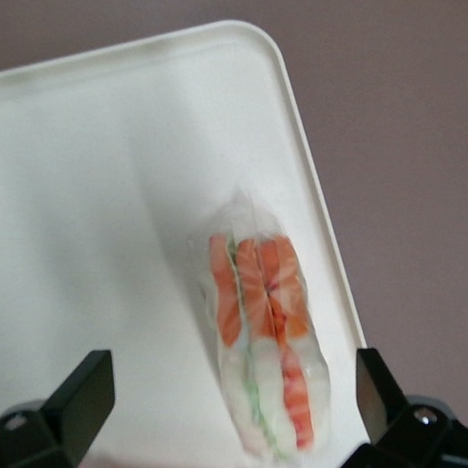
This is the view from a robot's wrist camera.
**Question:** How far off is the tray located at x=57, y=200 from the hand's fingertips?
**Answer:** 6.8 in

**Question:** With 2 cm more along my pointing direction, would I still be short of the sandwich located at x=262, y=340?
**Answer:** yes

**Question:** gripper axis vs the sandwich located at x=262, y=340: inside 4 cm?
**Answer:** yes

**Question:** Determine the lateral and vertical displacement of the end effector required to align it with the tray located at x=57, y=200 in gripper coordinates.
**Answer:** left 4.8 in, up 1.8 in

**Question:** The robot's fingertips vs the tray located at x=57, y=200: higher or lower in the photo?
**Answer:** lower

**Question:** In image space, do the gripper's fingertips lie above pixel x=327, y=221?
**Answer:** no

